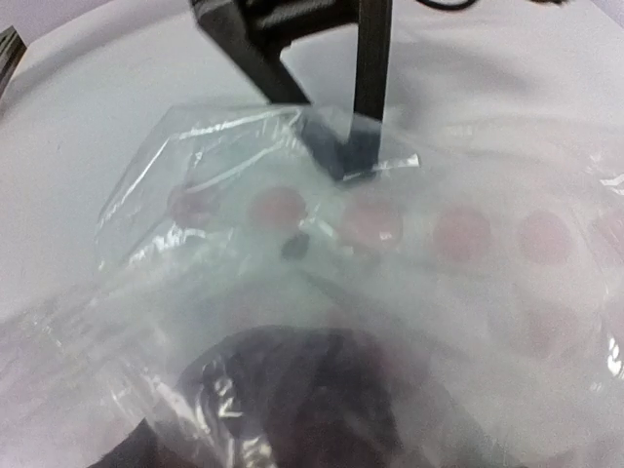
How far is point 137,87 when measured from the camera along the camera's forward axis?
0.644ft

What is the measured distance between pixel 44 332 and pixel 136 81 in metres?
0.17

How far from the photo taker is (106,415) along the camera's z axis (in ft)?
0.37

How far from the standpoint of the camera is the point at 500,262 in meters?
0.13

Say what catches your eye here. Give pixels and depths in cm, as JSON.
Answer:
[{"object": "bag", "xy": [468, 292], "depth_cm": 12.3}]

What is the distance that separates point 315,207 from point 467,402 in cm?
10.2

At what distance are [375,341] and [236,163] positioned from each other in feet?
0.34

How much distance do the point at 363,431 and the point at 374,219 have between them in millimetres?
85

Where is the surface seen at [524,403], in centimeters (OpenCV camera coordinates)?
(8.7, 6.7, 10.2)

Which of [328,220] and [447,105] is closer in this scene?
[328,220]

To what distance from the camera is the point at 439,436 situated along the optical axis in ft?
0.33

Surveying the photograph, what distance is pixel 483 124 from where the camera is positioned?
0.16 meters

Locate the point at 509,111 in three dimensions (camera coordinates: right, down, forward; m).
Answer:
(0.119, -0.072, 0.162)

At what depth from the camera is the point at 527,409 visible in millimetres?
100

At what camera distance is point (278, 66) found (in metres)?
0.10

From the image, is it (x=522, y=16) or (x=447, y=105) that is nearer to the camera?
(x=447, y=105)

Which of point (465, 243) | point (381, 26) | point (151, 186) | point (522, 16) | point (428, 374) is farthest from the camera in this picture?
point (522, 16)

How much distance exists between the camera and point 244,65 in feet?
0.33
